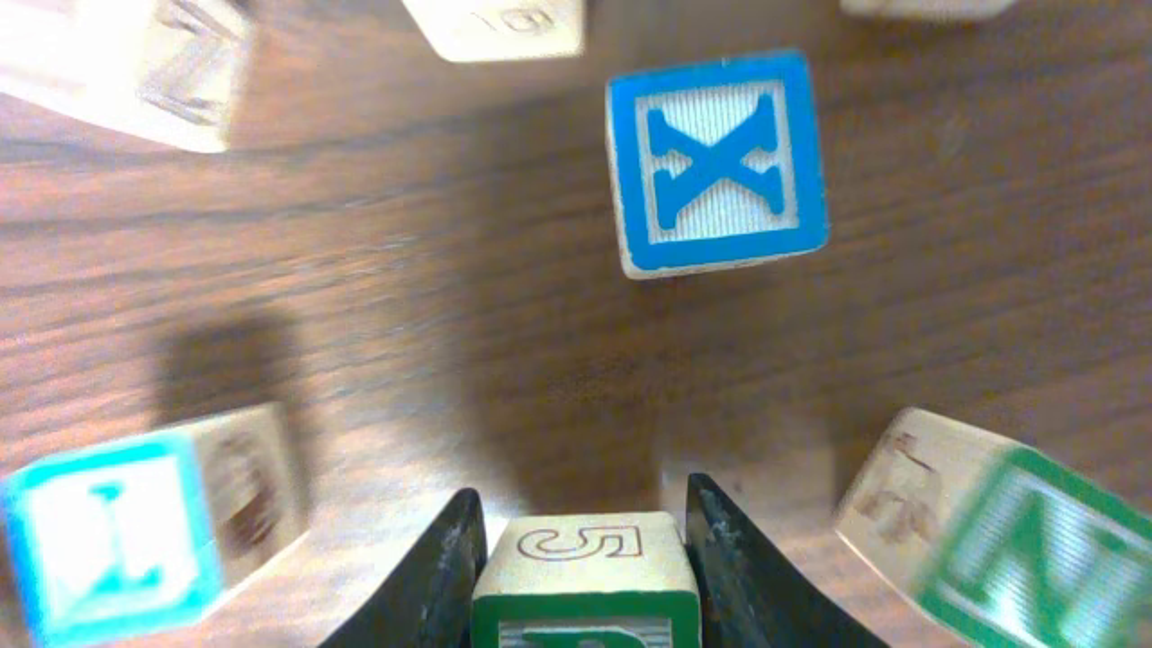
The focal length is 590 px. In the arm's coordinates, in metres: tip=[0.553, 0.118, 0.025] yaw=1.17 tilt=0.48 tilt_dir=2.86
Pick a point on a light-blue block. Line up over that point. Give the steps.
Light-blue block: at (116, 539)
Spot straight below the gripper: (569, 535)
Gap right in the image ≈ -0.073 m
Gap up in the image ≈ -0.002 m
Image right, in the arm's axes = (cos(yaw), sin(yaw)) = (cos(1.17), sin(1.17)) = (0.390, 0.921)
Image up, in the arm's axes = (-sin(yaw), cos(yaw)) = (-0.921, 0.390)
Move = gap right × image right + gap up × image up = -0.073 × (0.390, 0.921) + (-0.002) × (-0.921, 0.390) = (-0.027, -0.068) m
Target = tip + move = (0.553, 0.118) + (-0.027, -0.068) = (0.526, 0.050) m
Length of the move = √((-0.027)² + (-0.068)²) = 0.073 m
Lined up before the move (within 0.02 m)? 0.073 ≥ 0.02, so no
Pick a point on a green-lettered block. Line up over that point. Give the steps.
Green-lettered block: at (580, 575)
Spot straight below the gripper: (569, 535)
Gap right in the image ≈ 0.003 m
Gap up in the image ≈ 0.000 m
Image right, in the arm's axes = (cos(yaw), sin(yaw)) = (cos(1.17), sin(1.17)) = (0.390, 0.921)
Image up, in the arm's axes = (-sin(yaw), cos(yaw)) = (-0.921, 0.390)
Move = gap right × image right + gap up × image up = 0.003 × (0.390, 0.921) + 0.000 × (-0.921, 0.390) = (0.001, 0.003) m
Target = tip + move = (0.553, 0.118) + (0.001, 0.003) = (0.554, 0.121) m
Length of the move = √(0.001² + 0.003²) = 0.003 m
Lined up before the move (within 0.02 m)? 0.003 < 0.02, so yes
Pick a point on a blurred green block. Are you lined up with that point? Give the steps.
Blurred green block: at (1008, 539)
Spot straight below the gripper: (569, 535)
Gap right in the image ≈ 0.066 m
Gap up in the image ≈ 0.002 m
Image right, in the arm's axes = (cos(yaw), sin(yaw)) = (cos(1.17), sin(1.17)) = (0.390, 0.921)
Image up, in the arm's axes = (-sin(yaw), cos(yaw)) = (-0.921, 0.390)
Move = gap right × image right + gap up × image up = 0.066 × (0.390, 0.921) + 0.002 × (-0.921, 0.390) = (0.024, 0.062) m
Target = tip + move = (0.553, 0.118) + (0.024, 0.062) = (0.577, 0.180) m
Length of the move = √(0.024² + 0.062²) = 0.066 m
Lined up (within 0.02 m)? 0.066 ≥ 0.02, so no
